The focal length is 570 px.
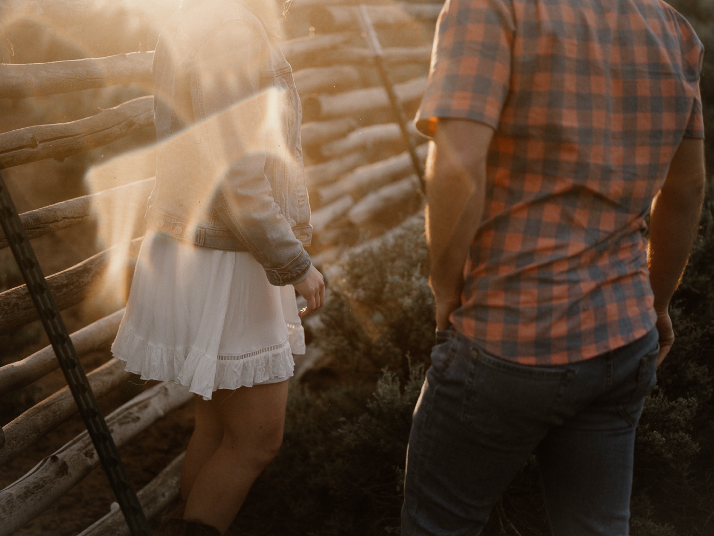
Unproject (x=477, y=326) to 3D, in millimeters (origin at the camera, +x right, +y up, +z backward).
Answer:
(241, -117, -1144)

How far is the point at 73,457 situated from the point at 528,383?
2.04 meters

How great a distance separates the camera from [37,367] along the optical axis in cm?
235

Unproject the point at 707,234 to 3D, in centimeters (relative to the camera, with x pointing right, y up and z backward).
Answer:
(219, 21, -360)

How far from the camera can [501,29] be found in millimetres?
1047

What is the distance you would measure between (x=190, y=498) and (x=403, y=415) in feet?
4.04

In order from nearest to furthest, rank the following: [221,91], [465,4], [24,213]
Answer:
1. [465,4]
2. [221,91]
3. [24,213]

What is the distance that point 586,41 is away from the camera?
42.7 inches

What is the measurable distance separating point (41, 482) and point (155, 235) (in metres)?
1.21

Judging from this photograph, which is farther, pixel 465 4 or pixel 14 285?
pixel 14 285

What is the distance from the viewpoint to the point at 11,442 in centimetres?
213

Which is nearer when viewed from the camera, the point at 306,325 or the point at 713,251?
the point at 713,251

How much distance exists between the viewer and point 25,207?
463 cm

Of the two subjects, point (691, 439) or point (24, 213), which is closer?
point (24, 213)

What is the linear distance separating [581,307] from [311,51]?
4458mm

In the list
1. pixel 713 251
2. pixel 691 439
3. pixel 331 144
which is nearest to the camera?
pixel 691 439

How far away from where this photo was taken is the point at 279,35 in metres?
1.71

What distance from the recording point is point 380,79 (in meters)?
6.59

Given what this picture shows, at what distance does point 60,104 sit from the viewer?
533 centimetres

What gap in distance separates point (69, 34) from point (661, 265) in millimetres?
2550

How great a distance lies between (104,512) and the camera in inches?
108

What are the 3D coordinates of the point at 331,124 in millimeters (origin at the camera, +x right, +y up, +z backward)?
(-242, 1363, -5386)

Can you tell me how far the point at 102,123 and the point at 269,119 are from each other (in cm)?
126
